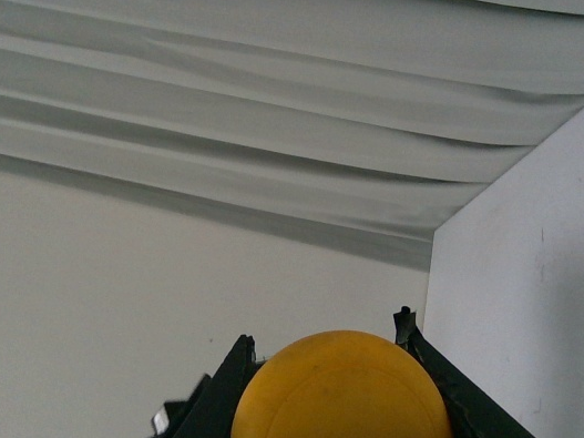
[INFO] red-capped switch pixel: Red-capped switch not visible
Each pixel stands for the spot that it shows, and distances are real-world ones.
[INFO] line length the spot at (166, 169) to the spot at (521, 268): 23.5 inches
